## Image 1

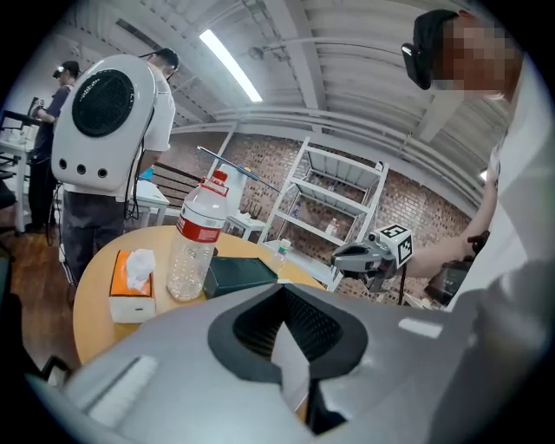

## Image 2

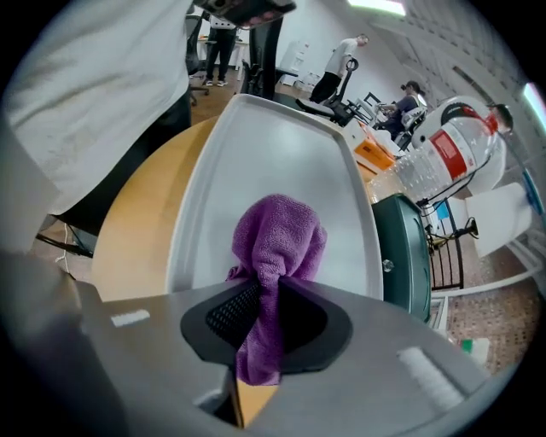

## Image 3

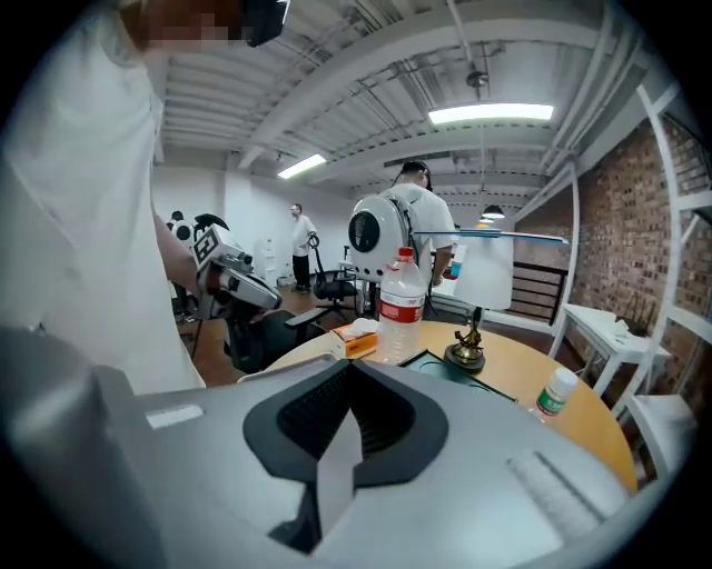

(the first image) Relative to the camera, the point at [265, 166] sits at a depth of 2.36 m.
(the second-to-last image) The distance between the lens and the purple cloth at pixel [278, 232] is 0.10 m.
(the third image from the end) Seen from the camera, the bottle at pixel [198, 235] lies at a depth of 0.24 m.
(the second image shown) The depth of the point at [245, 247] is 0.10 m.
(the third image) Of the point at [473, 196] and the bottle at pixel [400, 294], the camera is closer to the bottle at pixel [400, 294].
